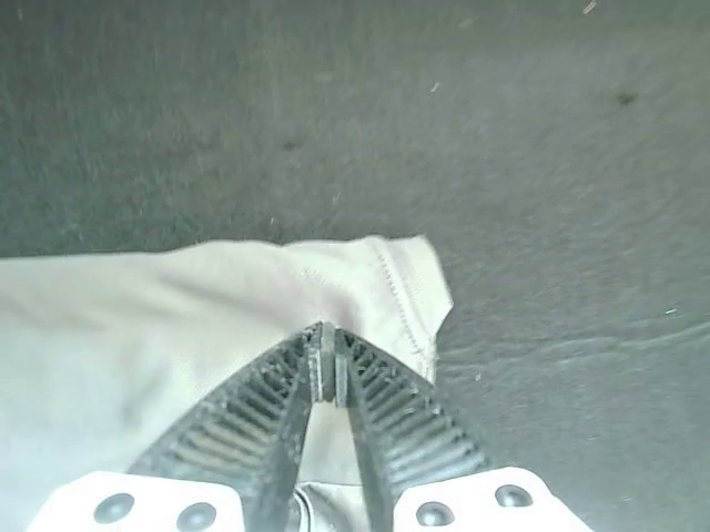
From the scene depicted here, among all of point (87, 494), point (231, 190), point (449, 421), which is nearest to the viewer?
point (87, 494)

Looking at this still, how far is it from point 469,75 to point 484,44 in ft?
0.05

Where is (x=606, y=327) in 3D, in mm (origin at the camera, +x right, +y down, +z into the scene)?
(117, 31, 231)

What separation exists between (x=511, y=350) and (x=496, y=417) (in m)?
0.03

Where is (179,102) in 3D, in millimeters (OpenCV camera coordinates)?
(-72, -67, 216)

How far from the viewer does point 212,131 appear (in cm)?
21.7

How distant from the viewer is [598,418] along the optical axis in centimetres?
23.4

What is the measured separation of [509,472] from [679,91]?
216 mm

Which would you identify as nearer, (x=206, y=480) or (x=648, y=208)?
(x=206, y=480)

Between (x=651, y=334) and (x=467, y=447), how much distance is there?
186 millimetres

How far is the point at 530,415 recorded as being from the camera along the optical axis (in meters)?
0.23

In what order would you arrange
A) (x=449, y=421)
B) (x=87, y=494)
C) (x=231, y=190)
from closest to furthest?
(x=87, y=494)
(x=449, y=421)
(x=231, y=190)

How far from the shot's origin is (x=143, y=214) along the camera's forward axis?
219 millimetres

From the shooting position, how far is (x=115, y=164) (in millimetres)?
217

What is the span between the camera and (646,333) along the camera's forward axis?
0.23m

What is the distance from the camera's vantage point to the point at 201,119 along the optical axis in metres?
0.22

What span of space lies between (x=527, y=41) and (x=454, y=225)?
8.5 cm

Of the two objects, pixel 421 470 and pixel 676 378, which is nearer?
pixel 421 470

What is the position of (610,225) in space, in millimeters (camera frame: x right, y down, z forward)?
(117, -15, 227)

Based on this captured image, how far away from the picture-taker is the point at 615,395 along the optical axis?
0.23 meters

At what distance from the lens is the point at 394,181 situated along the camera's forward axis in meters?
0.22

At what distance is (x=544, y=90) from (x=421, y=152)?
0.06 meters
